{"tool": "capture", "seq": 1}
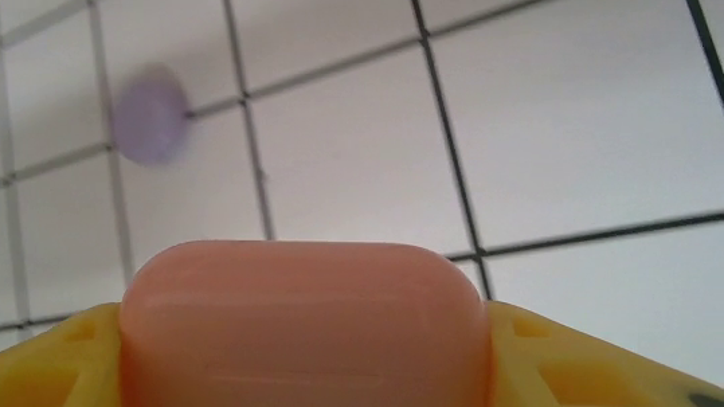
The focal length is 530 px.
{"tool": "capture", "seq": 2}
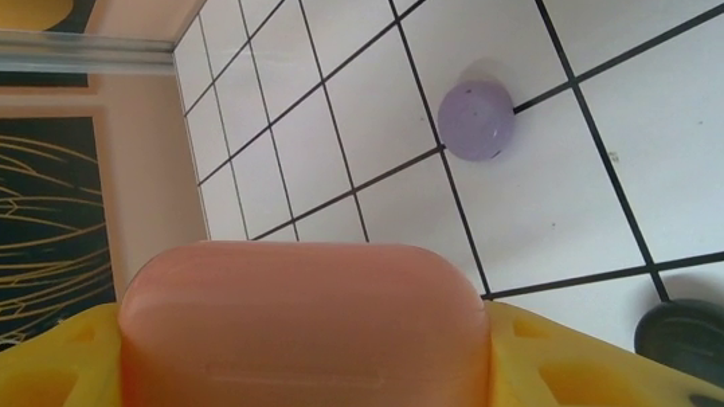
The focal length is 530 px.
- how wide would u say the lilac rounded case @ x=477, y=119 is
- That'd be about 4.7cm.
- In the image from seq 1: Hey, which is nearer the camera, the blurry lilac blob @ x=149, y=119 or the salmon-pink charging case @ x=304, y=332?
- The salmon-pink charging case is nearer.
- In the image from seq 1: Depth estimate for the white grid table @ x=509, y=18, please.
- Looks like 22.8cm.
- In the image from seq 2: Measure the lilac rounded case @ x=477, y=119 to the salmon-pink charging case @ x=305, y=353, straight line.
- About 26.2cm apart.
